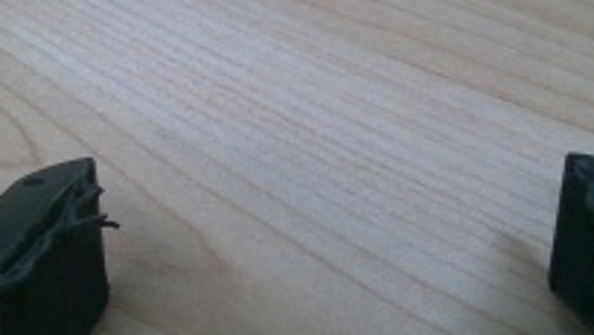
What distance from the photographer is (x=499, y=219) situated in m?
0.111

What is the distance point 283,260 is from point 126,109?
0.042 metres

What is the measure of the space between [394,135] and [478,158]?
16mm

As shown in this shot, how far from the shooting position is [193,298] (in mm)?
102

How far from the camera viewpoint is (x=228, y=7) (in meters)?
0.132

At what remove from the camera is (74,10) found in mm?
131

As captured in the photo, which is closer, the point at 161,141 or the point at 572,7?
the point at 161,141

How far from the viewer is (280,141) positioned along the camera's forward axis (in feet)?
0.379

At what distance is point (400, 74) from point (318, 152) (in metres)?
0.026

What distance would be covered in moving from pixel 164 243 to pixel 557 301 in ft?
0.217

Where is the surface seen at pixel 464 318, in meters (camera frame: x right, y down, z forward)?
(0.027, 0.024, 0.104)

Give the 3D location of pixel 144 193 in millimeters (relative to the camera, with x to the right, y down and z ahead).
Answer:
(-27, 5, 110)

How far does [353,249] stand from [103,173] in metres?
0.047

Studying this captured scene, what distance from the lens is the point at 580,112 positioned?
0.124 m

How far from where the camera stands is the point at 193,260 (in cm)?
10.4

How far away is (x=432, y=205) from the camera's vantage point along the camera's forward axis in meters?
0.111

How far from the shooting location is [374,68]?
12.7cm

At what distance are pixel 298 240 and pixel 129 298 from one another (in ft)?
0.096

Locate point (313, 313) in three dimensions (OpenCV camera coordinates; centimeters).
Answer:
(0.2, 2.3, 10.1)
